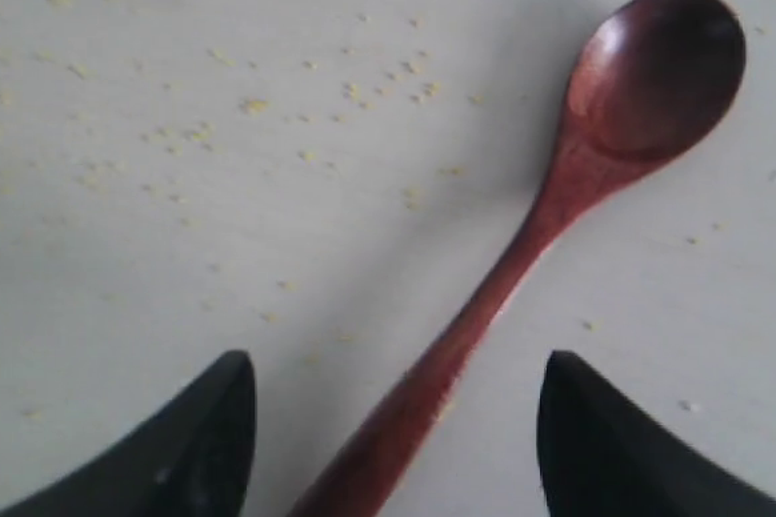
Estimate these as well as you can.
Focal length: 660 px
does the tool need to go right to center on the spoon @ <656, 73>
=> yep
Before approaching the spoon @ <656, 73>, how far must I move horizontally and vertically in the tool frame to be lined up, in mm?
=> right 68 mm / up 48 mm
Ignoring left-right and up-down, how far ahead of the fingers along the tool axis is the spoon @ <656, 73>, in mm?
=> approx. 75 mm
